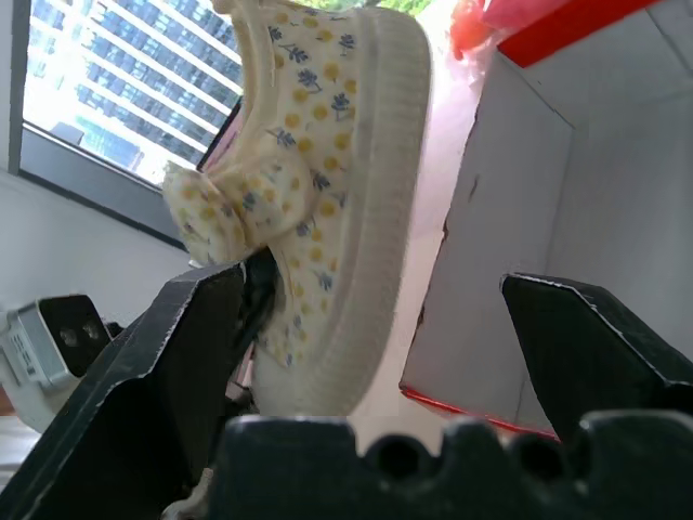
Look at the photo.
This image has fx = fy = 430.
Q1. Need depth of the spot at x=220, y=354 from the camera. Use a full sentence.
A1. By my estimate, the spot at x=220, y=354 is 79 millimeters from the camera.

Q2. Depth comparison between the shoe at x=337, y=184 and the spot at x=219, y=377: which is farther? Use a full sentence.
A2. Depth comparison of the shoe at x=337, y=184 and the spot at x=219, y=377: the farther is the shoe at x=337, y=184.

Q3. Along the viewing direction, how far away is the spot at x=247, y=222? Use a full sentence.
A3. Seen from the camera, the spot at x=247, y=222 lies at a depth of 165 millimeters.

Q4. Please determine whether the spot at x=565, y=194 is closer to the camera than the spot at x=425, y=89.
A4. nope

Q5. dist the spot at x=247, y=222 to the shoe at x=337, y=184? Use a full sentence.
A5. The distance separating the spot at x=247, y=222 and the shoe at x=337, y=184 is roughly 38 millimeters.

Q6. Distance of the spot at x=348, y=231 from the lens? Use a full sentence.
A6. The camera is separated from the spot at x=348, y=231 by 149 millimeters.

